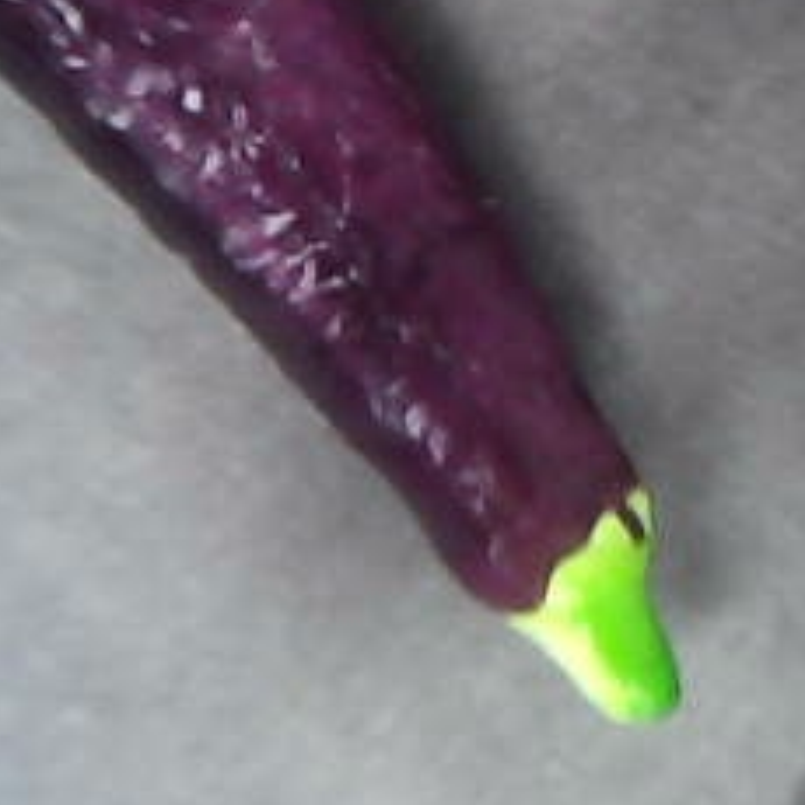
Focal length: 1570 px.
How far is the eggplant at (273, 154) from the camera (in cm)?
20.3
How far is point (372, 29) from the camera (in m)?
0.205
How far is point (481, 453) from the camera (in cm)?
21.0
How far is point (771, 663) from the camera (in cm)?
25.2
